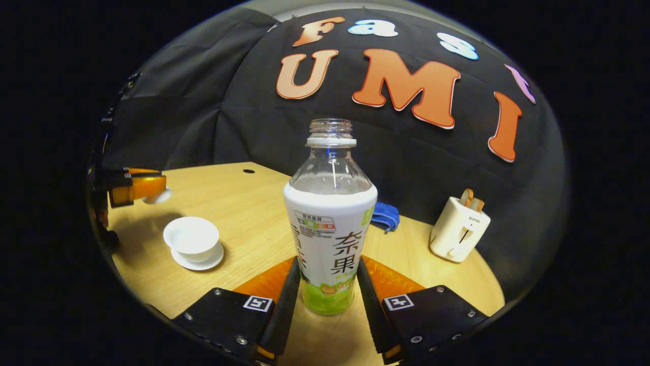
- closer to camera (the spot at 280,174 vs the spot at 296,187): The spot at 296,187
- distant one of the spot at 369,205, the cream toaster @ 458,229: The cream toaster @ 458,229
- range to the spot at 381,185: 55.4 centimeters
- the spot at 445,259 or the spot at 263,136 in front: The spot at 445,259
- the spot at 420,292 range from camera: 6.7 centimeters
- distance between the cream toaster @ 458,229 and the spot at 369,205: 37.1 centimeters
